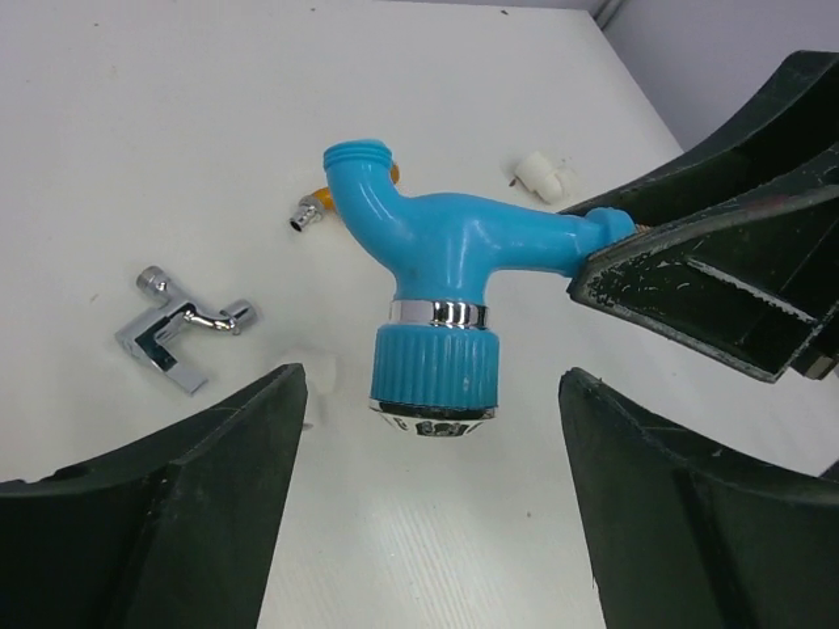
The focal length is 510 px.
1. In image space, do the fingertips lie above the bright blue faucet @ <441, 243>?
no
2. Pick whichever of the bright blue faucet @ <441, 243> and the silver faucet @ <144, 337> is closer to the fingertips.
bright blue faucet
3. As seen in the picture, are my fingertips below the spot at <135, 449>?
no
